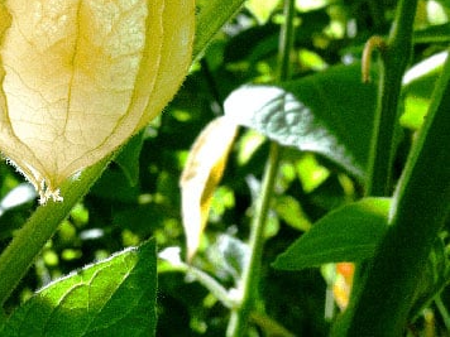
The length of the wilted leaf near (x=204, y=177) is about 2.8 cm.
Of the two, the wilted leaf near (x=204, y=177) and the pale yellow husk near (x=60, y=30), the farther is the wilted leaf.
Comparing how far the green stem near (x=272, y=172) and the broad green leaf near (x=312, y=115) are from the camera, the nearer is the broad green leaf.
